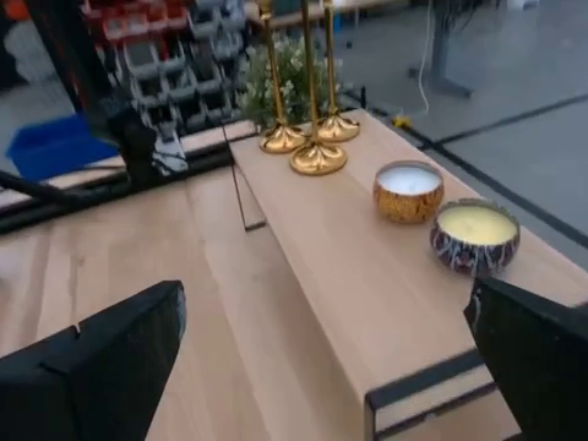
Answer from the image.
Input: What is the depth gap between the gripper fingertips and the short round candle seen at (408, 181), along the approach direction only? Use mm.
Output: 246
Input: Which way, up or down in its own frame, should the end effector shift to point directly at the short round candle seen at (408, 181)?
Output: down
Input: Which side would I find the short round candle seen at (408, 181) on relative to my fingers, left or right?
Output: right
